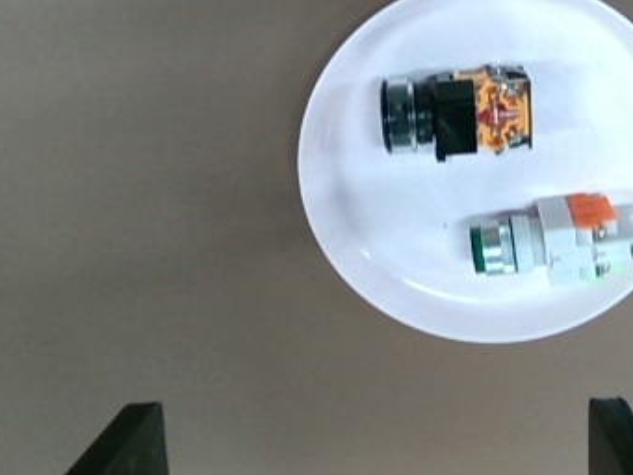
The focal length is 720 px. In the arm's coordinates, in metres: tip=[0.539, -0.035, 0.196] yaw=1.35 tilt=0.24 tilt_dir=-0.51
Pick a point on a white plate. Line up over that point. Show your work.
White plate: at (388, 214)
Where the gripper would land: (421, 155)
Gap right in the picture: about -0.018 m
Gap up in the picture: about -0.041 m
Picture right, in the arm's axes = (cos(yaw), sin(yaw)) = (cos(1.35), sin(1.35)) = (0.219, 0.976)
Picture up, in the arm's axes = (-sin(yaw), cos(yaw)) = (-0.976, 0.219)
Move = gap right * picture right + gap up * picture up = -0.018 * (0.219, 0.976) + (-0.041) * (-0.976, 0.219) = (0.036, -0.027) m
Target = tip + move = (0.539, -0.035) + (0.036, -0.027) = (0.575, -0.062) m
Length of the move = sqrt(0.036^2 + (-0.027)^2) = 0.045 m
Lined up already (within 0.02 m)? 0.045 >= 0.02, so no
